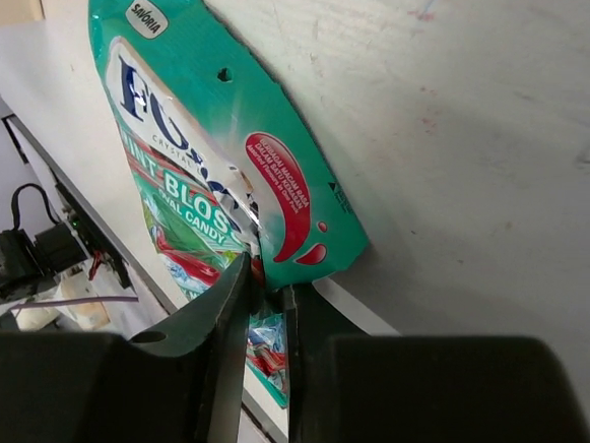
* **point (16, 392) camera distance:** 1.2 inches
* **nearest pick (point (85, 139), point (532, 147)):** point (532, 147)
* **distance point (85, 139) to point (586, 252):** 14.0 inches
